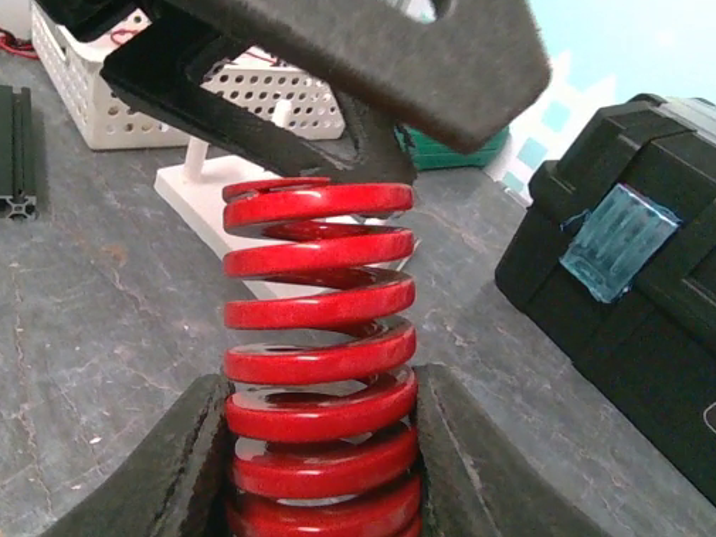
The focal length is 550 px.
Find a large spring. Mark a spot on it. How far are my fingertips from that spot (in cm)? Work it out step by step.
Where the fingertips would meet: at (310, 398), depth ≈ 9.6 cm
Large spring: at (323, 476), depth ≈ 7.2 cm
Forward = object depth - fingertip depth = 7.2 - 9.6 = -2.4 cm
Right of the fingertips ≈ 0.2 cm
Down from the fingertips ≈ 0.2 cm
Straight-line distance = sqrt(forward^2 + right^2 + down^2) = sqrt((-2.4)^2 + 0.2^2 + 0.2^2) = 2.4 cm
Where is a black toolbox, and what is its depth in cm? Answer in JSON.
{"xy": [672, 352], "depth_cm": 34.5}
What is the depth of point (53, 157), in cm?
41.5
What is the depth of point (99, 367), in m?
0.29
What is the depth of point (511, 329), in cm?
42.1
